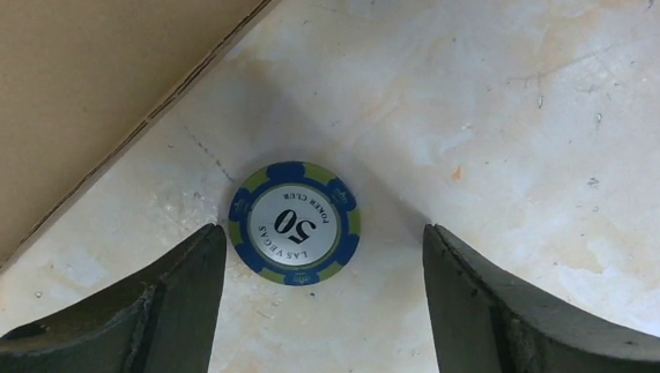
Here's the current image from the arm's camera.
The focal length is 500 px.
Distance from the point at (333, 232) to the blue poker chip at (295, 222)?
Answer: About 1.2 cm
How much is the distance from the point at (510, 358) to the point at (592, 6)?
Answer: About 9.7 cm
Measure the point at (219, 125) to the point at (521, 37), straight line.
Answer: About 8.7 cm
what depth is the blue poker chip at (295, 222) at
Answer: About 15.1 cm
